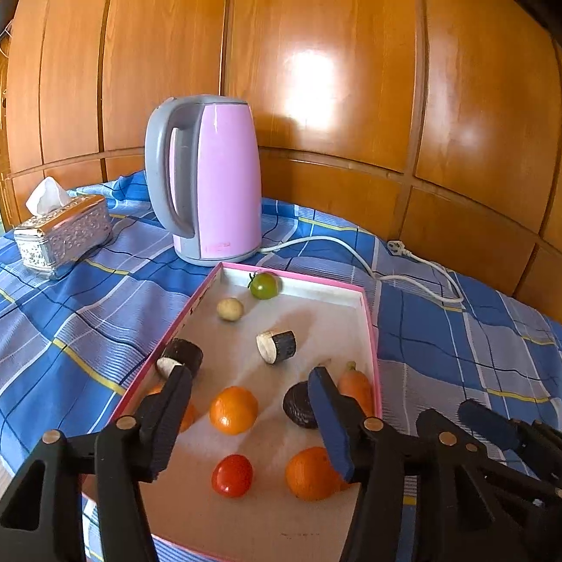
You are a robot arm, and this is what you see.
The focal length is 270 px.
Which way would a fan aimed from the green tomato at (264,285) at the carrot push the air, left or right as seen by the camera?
right
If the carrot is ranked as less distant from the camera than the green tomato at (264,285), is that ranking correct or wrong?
correct
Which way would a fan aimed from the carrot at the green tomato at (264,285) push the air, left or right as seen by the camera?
left
